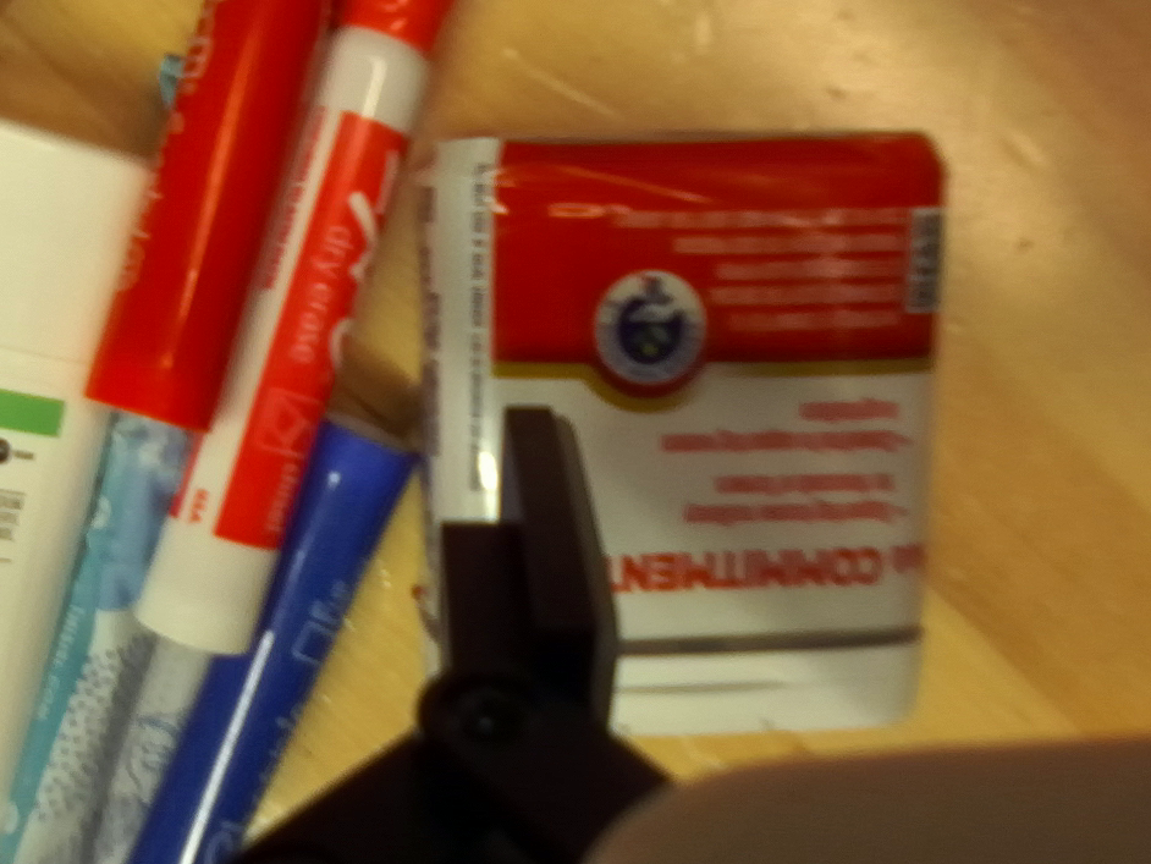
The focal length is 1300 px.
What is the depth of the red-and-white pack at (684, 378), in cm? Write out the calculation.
Real span ≈ 8.0 cm
Edges: (684, 141), (684, 732)
Span in pixels = 732 − 141 = 591 px
Depth = focal length × real span ÷ span in pixels = 1300 × 8.0 ÷ 591 = 17.6 cm
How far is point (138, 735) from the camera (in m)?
0.216
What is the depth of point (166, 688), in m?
0.217
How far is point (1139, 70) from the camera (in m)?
0.208
